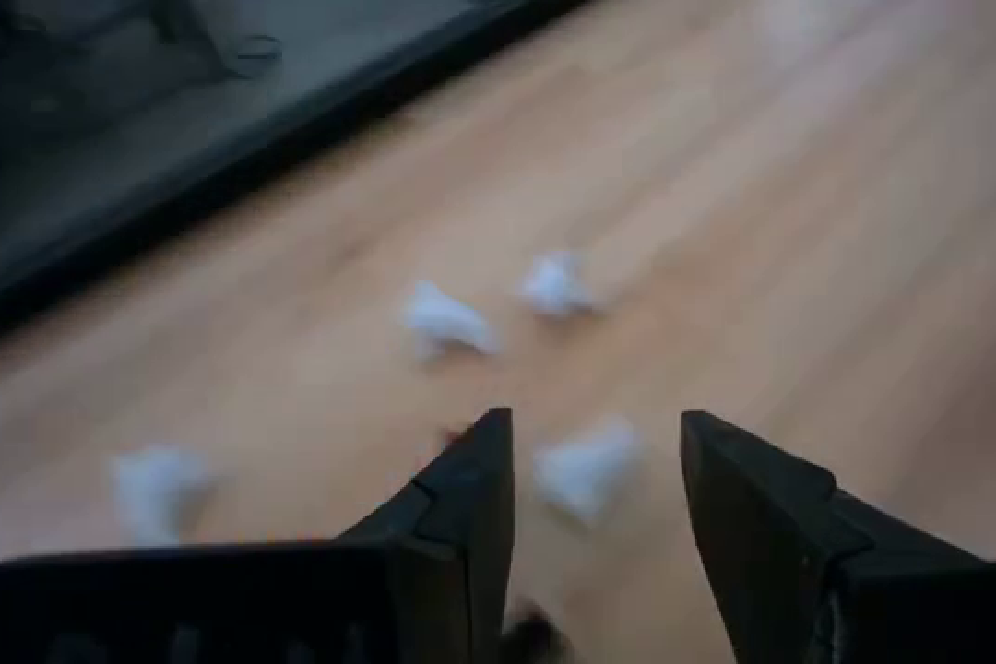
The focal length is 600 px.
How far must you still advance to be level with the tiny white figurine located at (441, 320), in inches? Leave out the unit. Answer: 3.4
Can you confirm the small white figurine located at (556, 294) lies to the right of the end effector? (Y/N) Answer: N
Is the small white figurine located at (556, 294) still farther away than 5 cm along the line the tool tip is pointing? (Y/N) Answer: Y
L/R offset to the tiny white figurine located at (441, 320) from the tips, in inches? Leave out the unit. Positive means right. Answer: -2.0
